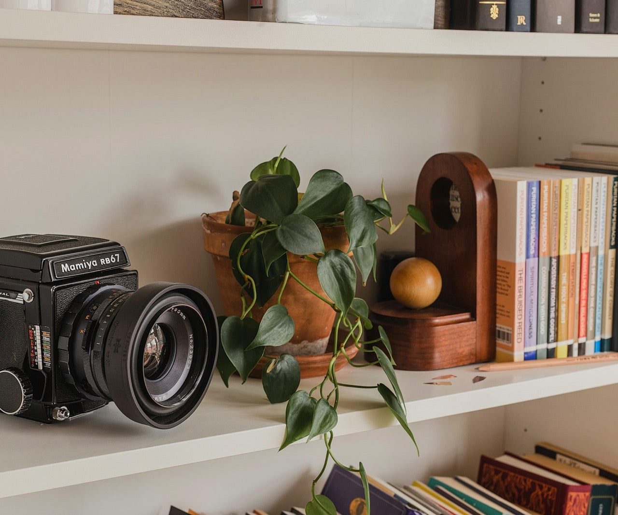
check: width of the wooden object on top shelf at pixel (456, 265) < 15 centimetres? Answer yes or no.
yes
How long is the wooden object on top shelf at pixel (456, 265), measured along its longest visible side in centimeters? Don't use digits.
twenty centimetres
How far is the book on lower shelf at pixel (354, 494) away from the wooden base block at pixel (426, 335) in centimeters? Don't use digits.
nineteen centimetres
The lens barrel — how wide is it in reality in centimeters? Don't use digits.
eleven centimetres
Along whichever side is longest, how long is the terracotta pot in centimeters? Don't use digits.
fifteen centimetres
